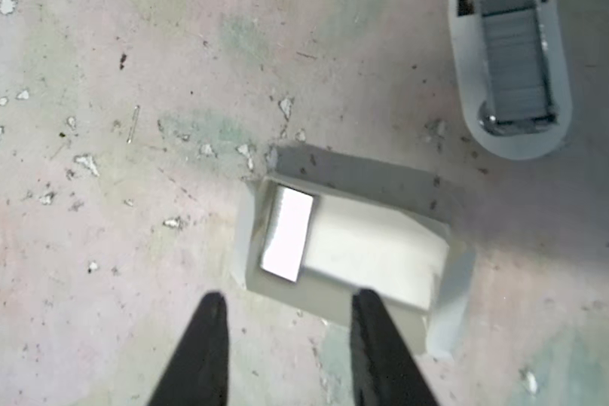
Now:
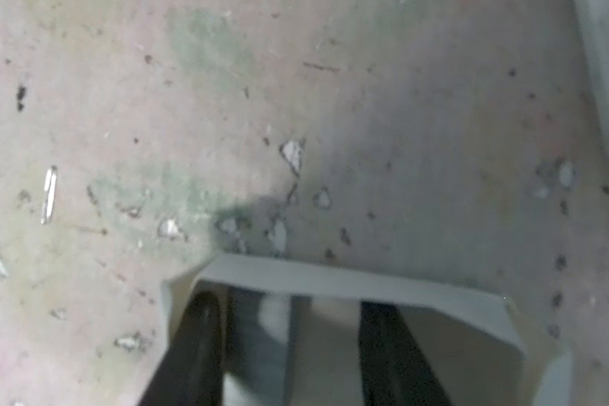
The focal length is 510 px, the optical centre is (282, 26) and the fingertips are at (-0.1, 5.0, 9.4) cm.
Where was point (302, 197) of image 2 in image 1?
[289, 134]
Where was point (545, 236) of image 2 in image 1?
[428, 165]
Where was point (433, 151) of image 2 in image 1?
[367, 110]
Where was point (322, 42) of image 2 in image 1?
[308, 41]
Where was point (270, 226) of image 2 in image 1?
[268, 151]
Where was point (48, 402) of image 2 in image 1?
[114, 263]
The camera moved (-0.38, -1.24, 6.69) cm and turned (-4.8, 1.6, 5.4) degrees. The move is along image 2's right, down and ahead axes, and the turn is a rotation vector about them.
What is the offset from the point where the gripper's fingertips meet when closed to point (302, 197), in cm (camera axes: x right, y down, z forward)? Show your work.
Match in image 1: (289, 134)
Lens distortion: small
With the camera's turn undone = (289, 134) rotated by (4.8, -1.6, -5.4) degrees = (283, 90)
Shift in y = 90 − 197 = -107 px
Pixels from centre = 90 − 26 = 64 px
Depth = (focal length × move down − pixels from centre × move ahead) ÷ shift = (510 × (-1.24) − 64 × 6.69) ÷ (-107) = (-632.4 − 428.16) ÷ (-107) = -1060.56 ÷ (-107) = 9.9 cm
Right of the camera ≈ 0.4 cm
Down from the camera ≈ 3.1 cm
From the fingertips = (right, down, depth) − fingertips = (0.4, 3.1, 9.9) − (-0.1, 5.0, 9.4) = (0.5, -1.9, 0.5) cm
Between the fingers? maybe
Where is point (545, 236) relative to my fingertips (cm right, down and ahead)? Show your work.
Match in image 1: (428, 165)
Lens distortion: small
With the camera's turn undone = (428, 165) rotated by (4.8, -1.6, -5.4) degrees = (420, 106)
Shift in y = 106 − 236 = -130 px
Pixels from centre = 106 − 26 = 80 px
Depth = (focal length × move down − pixels from centre × move ahead) ÷ shift = (510 × (-1.24) − 80 × 6.69) ÷ (-130) = (-632.4 − 535.2) ÷ (-130) = -1167.6 ÷ (-130) = 9.0 cm
Right of the camera ≈ 4.6 cm
Down from the camera ≈ 3.4 cm
From the fingertips = (right, down, depth) − fingertips = (4.6, 3.4, 9.0) − (-0.1, 5.0, 9.4) = (4.7, -1.6, -0.4) cm
Between the fingers? maybe
